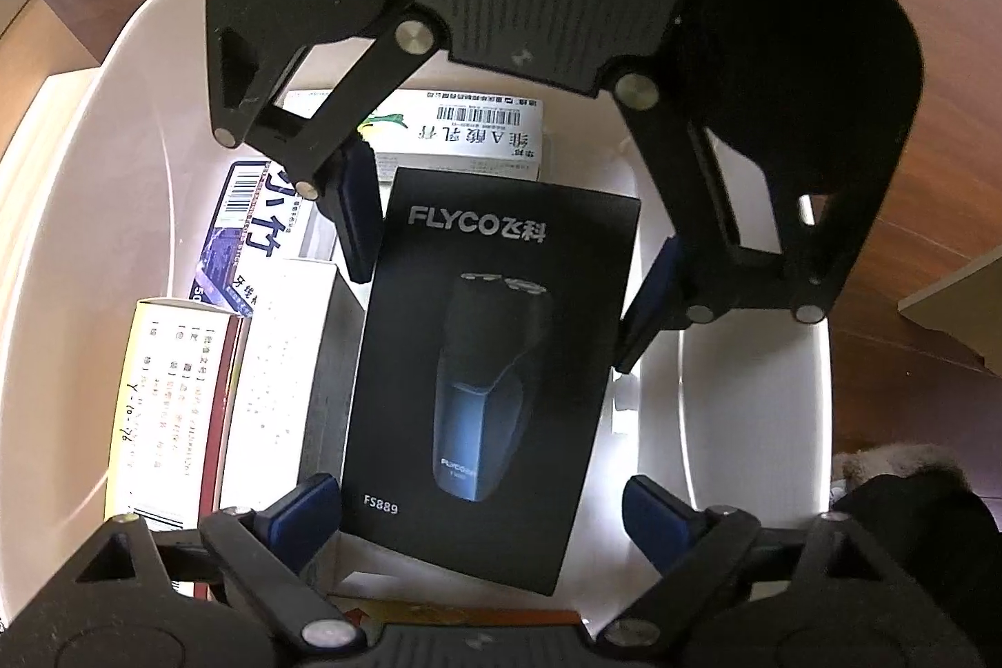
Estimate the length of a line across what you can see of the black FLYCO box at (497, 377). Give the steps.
Physical span ≈ 6.8 cm
Endpoints: (361, 352), (602, 398)
Span in pixels = √((602 − 361)² + (398 − 352)²) = 245 px
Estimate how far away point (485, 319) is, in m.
0.12
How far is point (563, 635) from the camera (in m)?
0.06
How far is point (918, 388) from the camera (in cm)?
83.7
